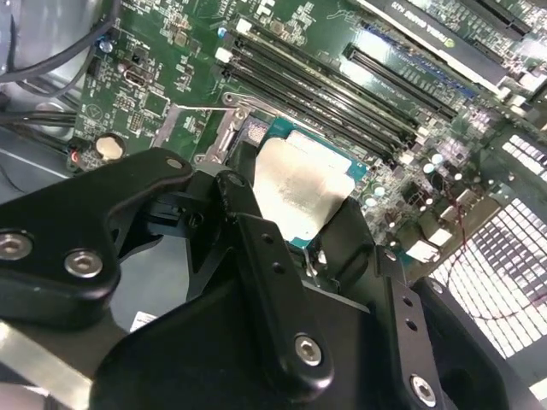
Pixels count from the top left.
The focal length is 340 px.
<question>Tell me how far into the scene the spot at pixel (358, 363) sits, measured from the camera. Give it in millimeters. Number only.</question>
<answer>74</answer>
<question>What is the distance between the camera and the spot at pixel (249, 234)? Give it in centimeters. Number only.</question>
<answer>8.4</answer>
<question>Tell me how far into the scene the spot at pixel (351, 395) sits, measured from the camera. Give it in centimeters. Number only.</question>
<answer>6.6</answer>
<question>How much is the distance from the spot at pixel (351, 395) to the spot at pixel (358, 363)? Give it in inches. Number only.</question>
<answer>0.4</answer>
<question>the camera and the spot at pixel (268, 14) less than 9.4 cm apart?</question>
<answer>no</answer>
